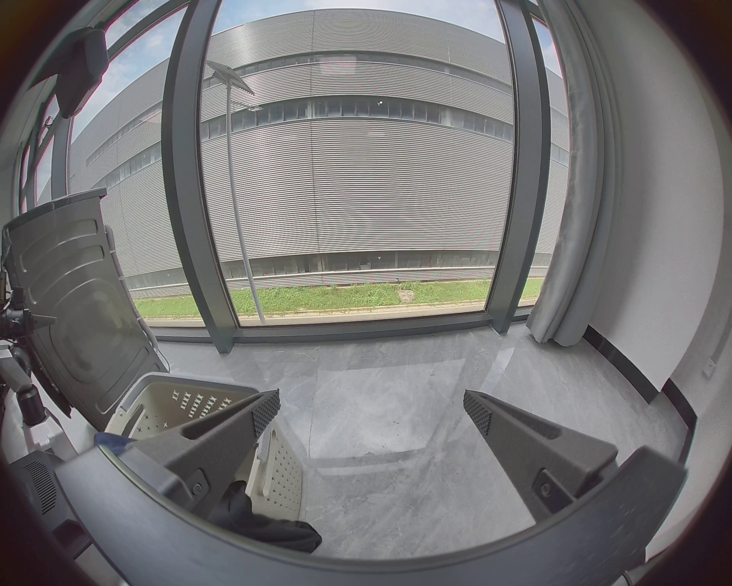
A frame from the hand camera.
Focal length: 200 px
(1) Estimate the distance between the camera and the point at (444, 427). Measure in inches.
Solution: 21.9
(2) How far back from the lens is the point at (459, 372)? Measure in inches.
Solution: 30.1
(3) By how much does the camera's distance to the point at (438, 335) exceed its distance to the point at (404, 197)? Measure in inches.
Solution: 8.8
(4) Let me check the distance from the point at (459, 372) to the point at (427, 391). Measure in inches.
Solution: 7.2
